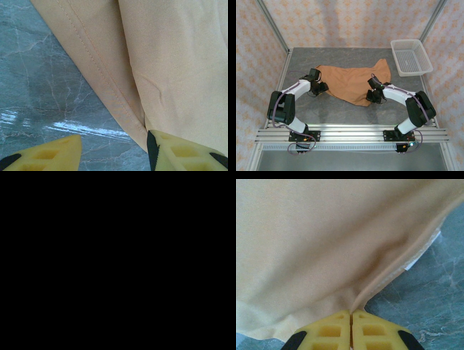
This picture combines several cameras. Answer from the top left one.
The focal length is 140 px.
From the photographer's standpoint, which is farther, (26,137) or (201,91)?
(201,91)

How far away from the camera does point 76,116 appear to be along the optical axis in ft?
0.377

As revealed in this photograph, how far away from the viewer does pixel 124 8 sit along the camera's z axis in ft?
0.328

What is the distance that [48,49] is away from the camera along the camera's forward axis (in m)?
0.095

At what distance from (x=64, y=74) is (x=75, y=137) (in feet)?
0.149

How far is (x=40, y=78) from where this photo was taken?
0.324 ft

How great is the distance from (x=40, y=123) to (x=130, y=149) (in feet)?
0.297

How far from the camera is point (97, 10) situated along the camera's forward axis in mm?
99

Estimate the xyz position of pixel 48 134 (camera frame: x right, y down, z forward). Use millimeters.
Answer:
(-51, 39, 111)

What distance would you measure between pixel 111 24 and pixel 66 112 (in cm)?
7.6

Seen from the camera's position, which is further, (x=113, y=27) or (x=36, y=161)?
(x=113, y=27)

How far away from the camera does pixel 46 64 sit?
9.8cm

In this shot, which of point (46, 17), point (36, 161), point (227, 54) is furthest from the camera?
point (227, 54)

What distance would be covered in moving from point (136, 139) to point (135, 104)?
0.128ft

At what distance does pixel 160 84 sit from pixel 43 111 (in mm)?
100

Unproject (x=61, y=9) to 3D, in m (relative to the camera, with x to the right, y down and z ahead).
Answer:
(-0.034, -0.050, 0.092)

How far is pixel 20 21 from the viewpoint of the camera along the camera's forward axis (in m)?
0.086

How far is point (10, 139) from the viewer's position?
10.3 cm

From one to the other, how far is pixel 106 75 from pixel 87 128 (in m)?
0.049

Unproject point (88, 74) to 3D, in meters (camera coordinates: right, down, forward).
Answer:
(-0.018, -0.009, 0.109)

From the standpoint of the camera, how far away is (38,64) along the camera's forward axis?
0.096 m

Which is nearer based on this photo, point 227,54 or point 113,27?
point 113,27

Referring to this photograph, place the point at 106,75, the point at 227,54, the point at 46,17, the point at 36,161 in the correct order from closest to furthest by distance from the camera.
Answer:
the point at 36,161 → the point at 46,17 → the point at 106,75 → the point at 227,54
